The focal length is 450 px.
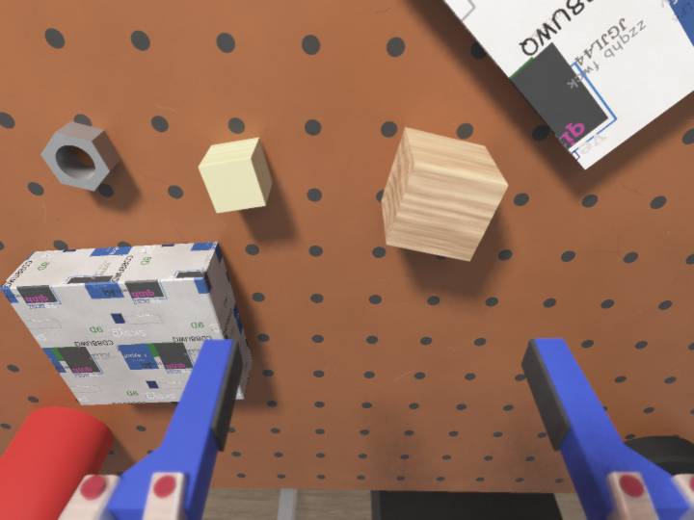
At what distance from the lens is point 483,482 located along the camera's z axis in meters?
0.404

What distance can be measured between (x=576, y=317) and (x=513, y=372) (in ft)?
0.195

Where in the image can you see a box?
[127,317]

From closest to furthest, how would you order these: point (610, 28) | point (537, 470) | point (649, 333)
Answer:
1. point (610, 28)
2. point (649, 333)
3. point (537, 470)

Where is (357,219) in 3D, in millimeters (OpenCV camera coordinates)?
(5, -22, 238)

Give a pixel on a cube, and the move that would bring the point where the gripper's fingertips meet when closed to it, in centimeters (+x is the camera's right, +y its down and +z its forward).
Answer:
(440, 195), offset (2.8, -5.4, 5.2)

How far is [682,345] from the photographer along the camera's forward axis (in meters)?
0.295

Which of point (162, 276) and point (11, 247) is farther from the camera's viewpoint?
point (11, 247)

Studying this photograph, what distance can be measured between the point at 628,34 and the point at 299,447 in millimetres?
343

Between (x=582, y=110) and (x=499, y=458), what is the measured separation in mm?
301

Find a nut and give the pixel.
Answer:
[71, 165]

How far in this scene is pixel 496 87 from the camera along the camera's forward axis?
0.197m

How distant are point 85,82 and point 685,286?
1.092 ft

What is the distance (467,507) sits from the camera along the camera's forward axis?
1.564 metres

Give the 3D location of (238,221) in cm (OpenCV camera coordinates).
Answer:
(-5.7, -2.0, 24.0)

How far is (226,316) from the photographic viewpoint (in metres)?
0.253

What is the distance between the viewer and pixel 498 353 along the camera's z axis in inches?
11.85

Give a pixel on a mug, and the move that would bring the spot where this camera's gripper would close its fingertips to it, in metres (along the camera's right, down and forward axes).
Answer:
[50,462], offset (-0.213, 0.111, 0.176)

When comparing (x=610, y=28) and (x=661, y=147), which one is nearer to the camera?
(x=610, y=28)

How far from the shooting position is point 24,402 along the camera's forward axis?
0.335m

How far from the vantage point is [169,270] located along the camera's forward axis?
0.228 m
